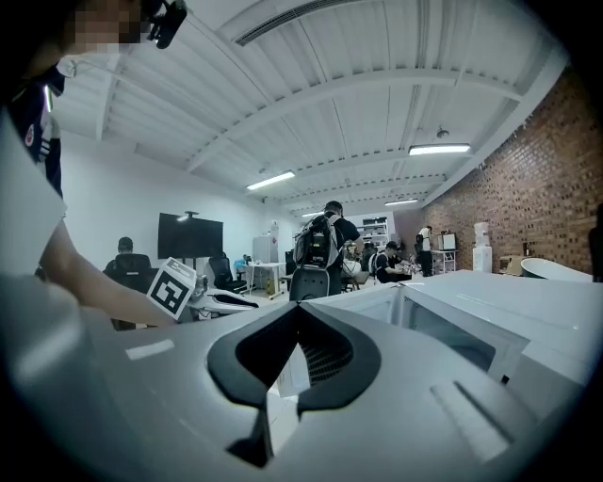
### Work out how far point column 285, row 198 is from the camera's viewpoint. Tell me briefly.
Point column 285, row 198 sits about 14.9 ft away.

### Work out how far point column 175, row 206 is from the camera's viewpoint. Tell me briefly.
Point column 175, row 206 sits about 7.2 ft away.

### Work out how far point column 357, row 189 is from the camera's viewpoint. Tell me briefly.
Point column 357, row 189 sits about 12.5 ft away.

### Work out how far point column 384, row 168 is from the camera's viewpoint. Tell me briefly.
Point column 384, row 168 sits about 9.6 ft away.

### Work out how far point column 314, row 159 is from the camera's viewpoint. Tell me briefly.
Point column 314, row 159 sits about 9.0 ft away.

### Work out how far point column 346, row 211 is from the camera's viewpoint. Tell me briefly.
Point column 346, row 211 sits about 13.9 ft away.

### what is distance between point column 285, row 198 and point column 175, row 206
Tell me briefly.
Best guess: 10.1 ft.

